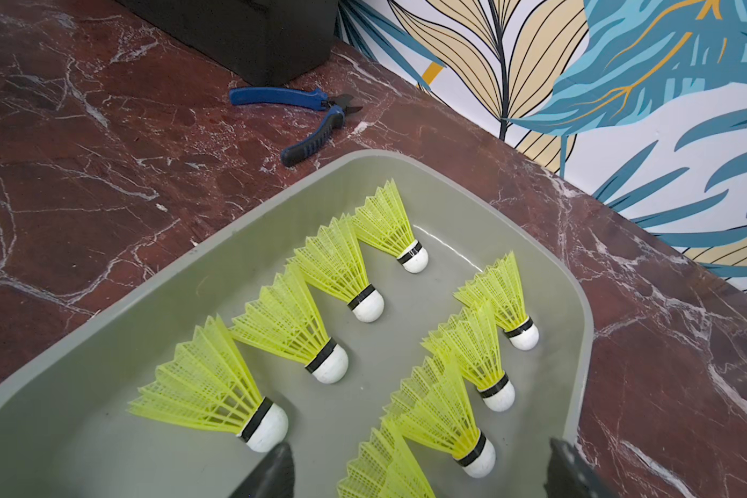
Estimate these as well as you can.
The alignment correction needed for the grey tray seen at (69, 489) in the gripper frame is 185 millimetres to the left and 100 millimetres down.
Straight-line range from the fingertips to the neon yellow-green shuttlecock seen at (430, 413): 141 millimetres.
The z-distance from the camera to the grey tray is 189 millimetres.
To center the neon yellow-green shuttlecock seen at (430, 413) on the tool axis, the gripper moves 5 millimetres to the right and 99 millimetres down.
